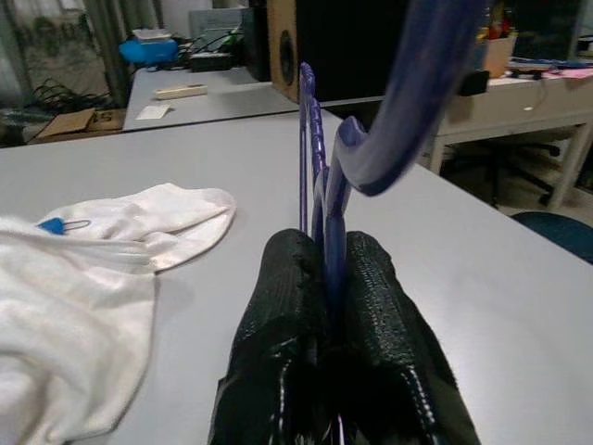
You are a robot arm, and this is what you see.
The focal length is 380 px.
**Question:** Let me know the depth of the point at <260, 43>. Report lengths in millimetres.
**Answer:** 953 millimetres

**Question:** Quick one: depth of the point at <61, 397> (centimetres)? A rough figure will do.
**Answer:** 20 centimetres

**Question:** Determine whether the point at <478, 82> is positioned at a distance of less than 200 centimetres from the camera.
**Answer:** yes

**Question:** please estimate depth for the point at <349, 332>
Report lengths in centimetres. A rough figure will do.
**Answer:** 6 centimetres

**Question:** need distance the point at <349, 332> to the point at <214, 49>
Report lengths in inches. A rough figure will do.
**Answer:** 54 inches

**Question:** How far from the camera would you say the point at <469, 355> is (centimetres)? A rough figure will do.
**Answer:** 24 centimetres

